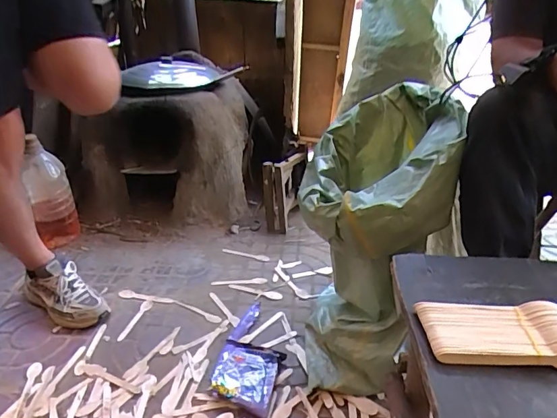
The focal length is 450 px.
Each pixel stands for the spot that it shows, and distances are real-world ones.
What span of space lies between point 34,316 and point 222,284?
1.681ft

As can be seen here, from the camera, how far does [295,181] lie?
1476 millimetres

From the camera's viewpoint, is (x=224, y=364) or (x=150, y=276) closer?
(x=224, y=364)

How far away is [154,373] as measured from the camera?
1017 mm

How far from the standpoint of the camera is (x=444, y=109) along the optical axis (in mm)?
893

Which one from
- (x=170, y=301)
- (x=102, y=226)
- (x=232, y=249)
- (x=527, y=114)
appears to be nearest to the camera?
(x=527, y=114)

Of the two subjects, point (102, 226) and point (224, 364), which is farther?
point (102, 226)

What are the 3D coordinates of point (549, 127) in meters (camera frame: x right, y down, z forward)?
(0.463, -0.139, 0.771)

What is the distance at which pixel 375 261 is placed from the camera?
0.824 metres

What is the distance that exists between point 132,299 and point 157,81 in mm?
916

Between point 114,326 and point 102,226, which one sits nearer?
point 114,326

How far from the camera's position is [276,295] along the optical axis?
122.5cm

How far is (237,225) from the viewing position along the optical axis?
149.2 centimetres

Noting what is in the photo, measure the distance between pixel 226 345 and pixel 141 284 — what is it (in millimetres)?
380

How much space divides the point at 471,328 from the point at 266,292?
80.0 cm

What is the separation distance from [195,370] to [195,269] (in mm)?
366

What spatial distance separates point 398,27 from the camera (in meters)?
1.370

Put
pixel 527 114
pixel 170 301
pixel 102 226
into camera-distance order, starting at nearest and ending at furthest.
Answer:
pixel 527 114, pixel 170 301, pixel 102 226

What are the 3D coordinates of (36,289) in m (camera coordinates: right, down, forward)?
(-0.677, 0.225, 1.258)

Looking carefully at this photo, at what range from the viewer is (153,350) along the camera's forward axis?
1062mm

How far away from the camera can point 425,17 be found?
1.369 m

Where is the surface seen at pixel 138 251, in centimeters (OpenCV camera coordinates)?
(-45.4, 13.9, 146.1)

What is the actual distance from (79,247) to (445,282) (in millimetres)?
1326
